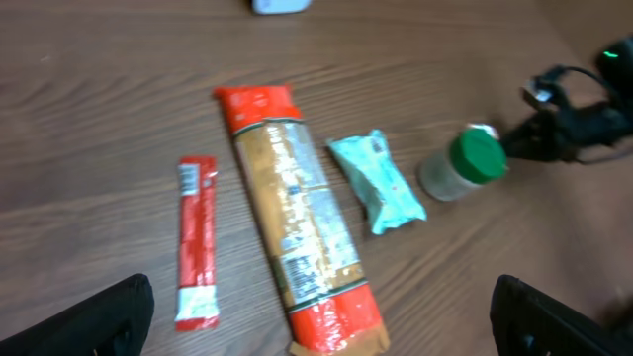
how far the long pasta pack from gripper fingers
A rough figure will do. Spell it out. Twenty-one centimetres
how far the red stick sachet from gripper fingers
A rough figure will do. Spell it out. Twenty-two centimetres
